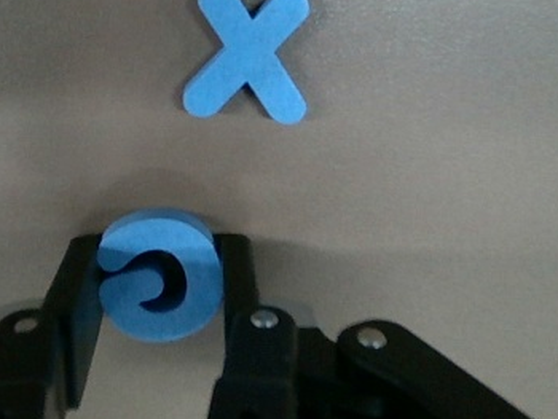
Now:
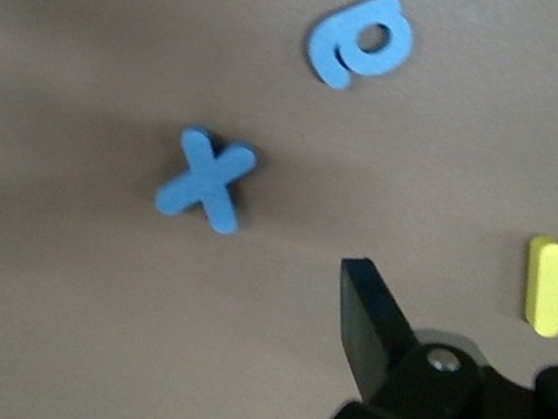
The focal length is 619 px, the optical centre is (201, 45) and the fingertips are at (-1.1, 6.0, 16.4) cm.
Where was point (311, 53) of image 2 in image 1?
out of view
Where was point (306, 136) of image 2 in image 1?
out of view
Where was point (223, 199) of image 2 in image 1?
[278, 74]
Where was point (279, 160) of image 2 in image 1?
out of view
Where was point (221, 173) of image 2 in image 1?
[266, 36]
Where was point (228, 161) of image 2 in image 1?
[272, 16]
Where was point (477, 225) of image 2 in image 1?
out of view
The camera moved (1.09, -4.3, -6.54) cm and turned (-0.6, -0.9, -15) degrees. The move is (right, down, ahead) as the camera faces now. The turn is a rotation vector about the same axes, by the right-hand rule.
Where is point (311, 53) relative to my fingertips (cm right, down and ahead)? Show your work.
Same point in image 1: out of view, so can't triangulate
Depth: about 20.2 cm
Right of the camera = (x - centre x) * depth / focal length = (311 - 201) * 20.2 / 619 = 3.6 cm
Down from the camera = (y - centre y) * depth / focal length = (53 - 45) * 20.2 / 619 = 0.3 cm
Offset = (right, down, depth) - fingertips = (3.6, 0.3, 20.2) - (-1.1, 6.0, 16.4) = (4.7, -5.7, 3.8) cm
Between the fingers? no
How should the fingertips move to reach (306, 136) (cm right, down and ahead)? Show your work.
Same point in image 1: out of view, so can't triangulate
Depth: about 21.2 cm
Right of the camera = (x - centre x) * depth / focal length = (306 - 201) * 21.2 / 619 = 3.6 cm
Down from the camera = (y - centre y) * depth / focal length = (136 - 45) * 21.2 / 619 = 3.1 cm
Offset = (right, down, depth) - fingertips = (3.6, 3.1, 21.2) - (-1.1, 6.0, 16.4) = (4.7, -2.9, 4.8) cm
Between the fingers? no
